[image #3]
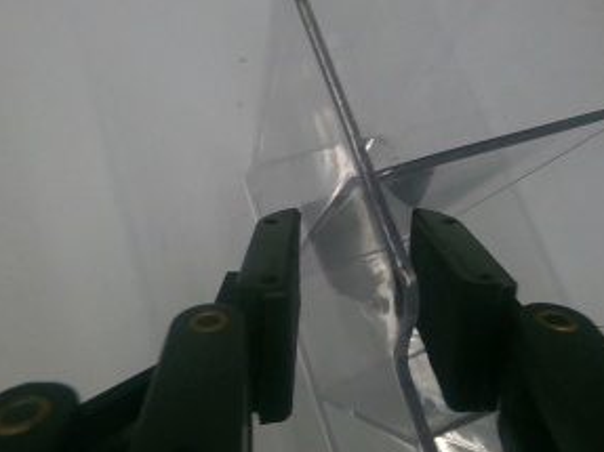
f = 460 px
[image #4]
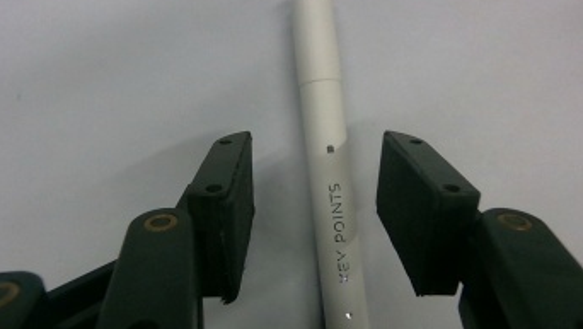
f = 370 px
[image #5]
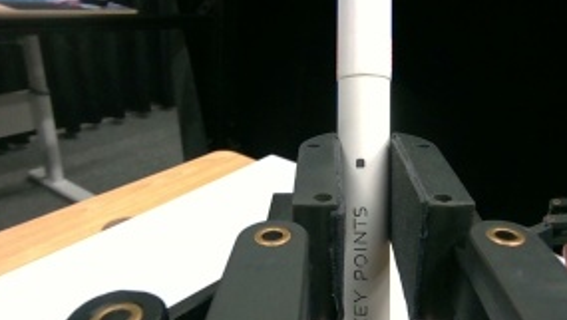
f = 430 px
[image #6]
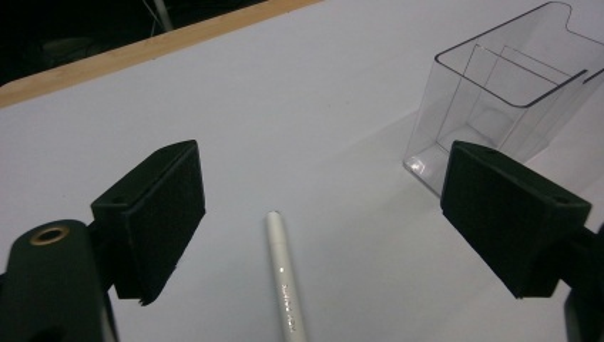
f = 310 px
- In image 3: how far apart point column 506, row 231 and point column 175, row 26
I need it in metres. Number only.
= 0.156
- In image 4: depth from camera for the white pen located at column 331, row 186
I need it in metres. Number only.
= 0.109
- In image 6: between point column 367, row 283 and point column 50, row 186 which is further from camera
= point column 50, row 186
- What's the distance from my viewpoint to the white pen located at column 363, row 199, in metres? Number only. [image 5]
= 0.095
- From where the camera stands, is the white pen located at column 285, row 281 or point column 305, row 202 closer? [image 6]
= white pen located at column 285, row 281
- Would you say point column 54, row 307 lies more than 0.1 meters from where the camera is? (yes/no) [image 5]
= yes
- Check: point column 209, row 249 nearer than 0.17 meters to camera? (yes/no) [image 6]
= no
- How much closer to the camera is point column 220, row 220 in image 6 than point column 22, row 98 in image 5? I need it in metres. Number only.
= 1.507
